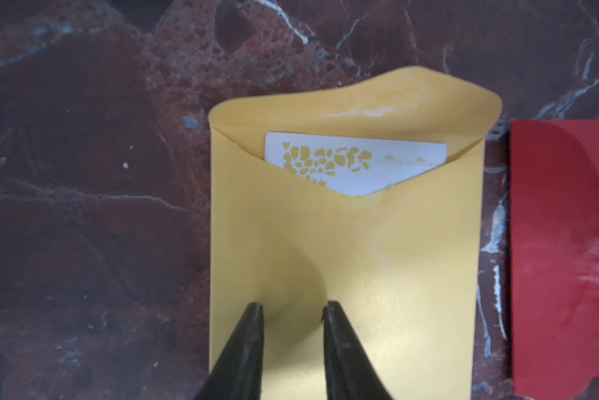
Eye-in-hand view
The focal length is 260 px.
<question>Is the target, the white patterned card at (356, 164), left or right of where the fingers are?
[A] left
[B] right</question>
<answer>[B]</answer>
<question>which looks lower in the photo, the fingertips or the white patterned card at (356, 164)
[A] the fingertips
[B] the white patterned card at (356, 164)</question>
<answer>[A]</answer>
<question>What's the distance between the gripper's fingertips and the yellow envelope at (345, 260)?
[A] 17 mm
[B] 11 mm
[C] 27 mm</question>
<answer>[C]</answer>
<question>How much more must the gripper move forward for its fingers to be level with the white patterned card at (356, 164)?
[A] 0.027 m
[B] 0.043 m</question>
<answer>[A]</answer>
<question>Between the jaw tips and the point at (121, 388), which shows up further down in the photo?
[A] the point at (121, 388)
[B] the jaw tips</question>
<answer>[A]</answer>
